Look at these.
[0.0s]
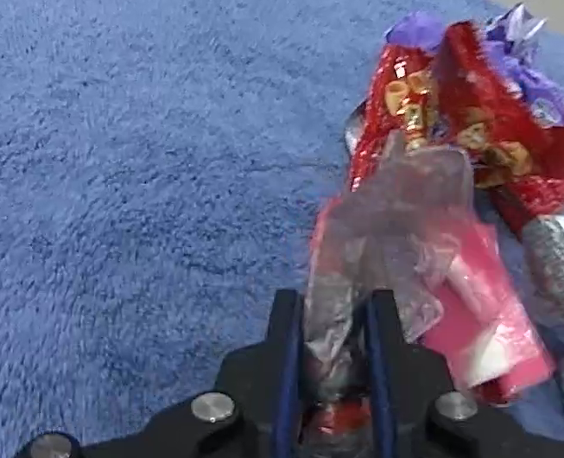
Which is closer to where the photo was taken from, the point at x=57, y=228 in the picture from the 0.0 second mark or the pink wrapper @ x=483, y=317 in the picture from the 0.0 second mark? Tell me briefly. I'd say the pink wrapper @ x=483, y=317 in the picture from the 0.0 second mark.
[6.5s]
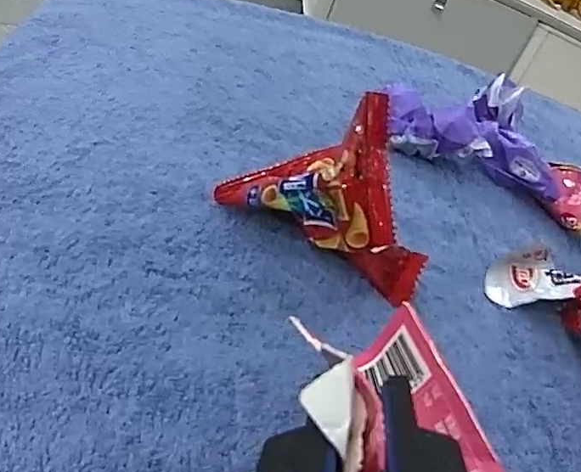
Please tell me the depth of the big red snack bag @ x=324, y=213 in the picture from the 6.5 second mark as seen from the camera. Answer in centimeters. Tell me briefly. Roughly 21.3 centimetres from the viewpoint.
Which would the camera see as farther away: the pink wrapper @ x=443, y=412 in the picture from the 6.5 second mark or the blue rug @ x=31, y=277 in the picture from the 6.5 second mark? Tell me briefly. The blue rug is farther.
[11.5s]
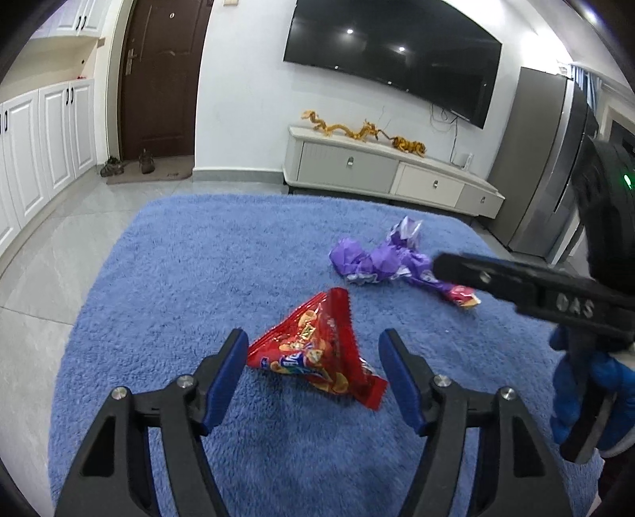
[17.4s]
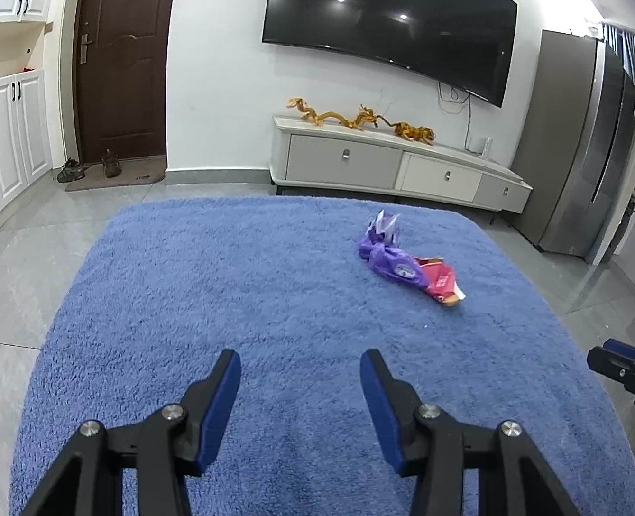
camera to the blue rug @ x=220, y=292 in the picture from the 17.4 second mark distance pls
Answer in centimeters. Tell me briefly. Roughly 24.8 centimetres from the viewpoint.
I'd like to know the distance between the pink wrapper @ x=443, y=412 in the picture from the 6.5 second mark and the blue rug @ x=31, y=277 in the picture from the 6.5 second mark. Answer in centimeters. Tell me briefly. Somewhere around 15.6 centimetres.
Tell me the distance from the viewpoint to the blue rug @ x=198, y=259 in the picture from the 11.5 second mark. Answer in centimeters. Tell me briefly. It's about 22.1 centimetres away.
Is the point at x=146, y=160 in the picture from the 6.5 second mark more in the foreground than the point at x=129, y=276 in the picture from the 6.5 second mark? No
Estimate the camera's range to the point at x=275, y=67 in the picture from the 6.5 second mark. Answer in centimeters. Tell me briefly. Roughly 34.7 centimetres.
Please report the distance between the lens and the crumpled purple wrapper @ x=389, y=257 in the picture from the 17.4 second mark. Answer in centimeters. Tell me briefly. Maybe 28.4 centimetres.
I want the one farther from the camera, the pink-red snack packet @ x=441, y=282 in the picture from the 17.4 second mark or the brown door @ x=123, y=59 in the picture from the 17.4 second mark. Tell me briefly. The more distant is the brown door.
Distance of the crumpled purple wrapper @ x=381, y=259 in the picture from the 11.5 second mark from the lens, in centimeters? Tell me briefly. I'd estimate 21.7 centimetres.
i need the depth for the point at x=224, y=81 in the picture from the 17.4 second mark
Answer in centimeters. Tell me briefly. It's about 125.7 centimetres away.
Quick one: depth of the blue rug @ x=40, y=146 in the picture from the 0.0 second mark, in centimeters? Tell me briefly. Its depth is about 16.6 centimetres.
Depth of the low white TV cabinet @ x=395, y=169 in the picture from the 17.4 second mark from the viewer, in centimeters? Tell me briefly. About 145.0 centimetres from the camera.
